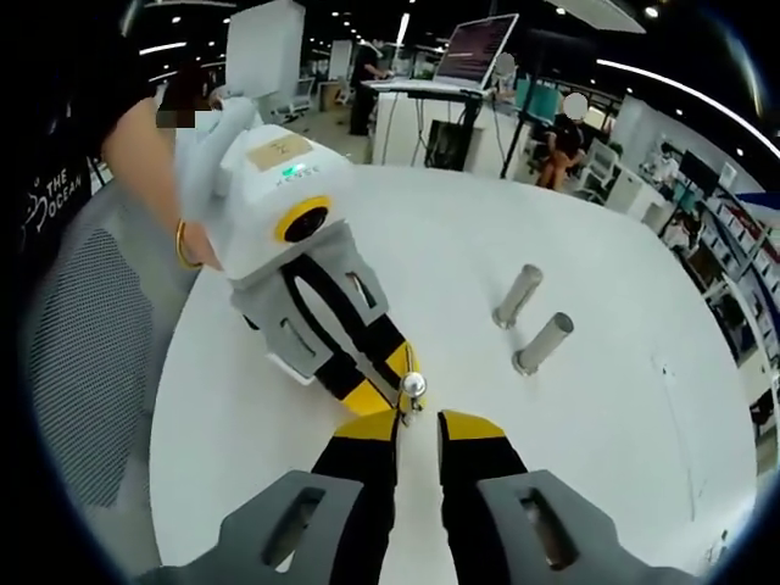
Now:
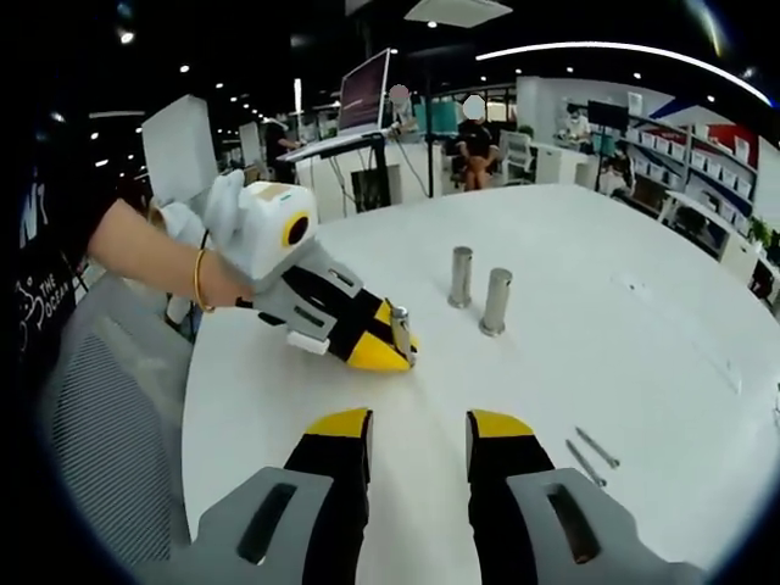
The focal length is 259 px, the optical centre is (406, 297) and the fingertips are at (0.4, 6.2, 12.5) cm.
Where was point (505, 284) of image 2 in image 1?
[561, 333]
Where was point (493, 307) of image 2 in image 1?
[537, 348]
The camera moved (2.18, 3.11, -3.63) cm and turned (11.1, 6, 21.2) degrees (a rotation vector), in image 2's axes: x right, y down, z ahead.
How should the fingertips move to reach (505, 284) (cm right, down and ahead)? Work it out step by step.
Match in image 1: (561, 333)
Lens distortion: large, but it mostly cancels out here
With the camera's turn undone = (561, 333) rotated by (-11.1, -6, -21.2) degrees = (541, 328)
Parallax in y = 328 - 284 = 44 px
Pixels from centre = 328 - 297 = 31 px
Depth = (focal length × move down - pixels from centre × move ahead) / parallax = (259 × 3.11 - 31 × (-3.63)) / 44 = (805.49 - (-112.53)) / 44 = 918.02 / 44 = 20.9 cm
Right of the camera ≈ 8.4 cm
Down from the camera ≈ -1.1 cm
Offset = (right, down, depth) - fingertips = (8.4, -1.1, 20.9) - (0.4, 6.2, 12.5) = (8.0, -7.3, 8.4) cm
Between the fingers? no
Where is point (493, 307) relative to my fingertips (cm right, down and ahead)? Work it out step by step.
Match in image 1: (537, 348)
Lens distortion: large, but it mostly cancels out here
With the camera's turn undone = (537, 348) rotated by (-11.1, -6, -21.2) degrees = (528, 351)
Parallax in y = 351 - 307 = 44 px
Pixels from centre = 351 - 297 = 54 px
Depth = (focal length × move down - pixels from centre × move ahead) / parallax = (259 × 3.11 - 54 × (-3.63)) / 44 = (805.49 - (-196.02)) / 44 = 1001.51 / 44 = 22.8 cm
Right of the camera ≈ 7.9 cm
Down from the camera ≈ 0.9 cm
Offset = (right, down, depth) - fingertips = (7.9, 0.9, 22.8) - (0.4, 6.2, 12.5) = (7.5, -5.3, 10.3) cm
Between the fingers? no
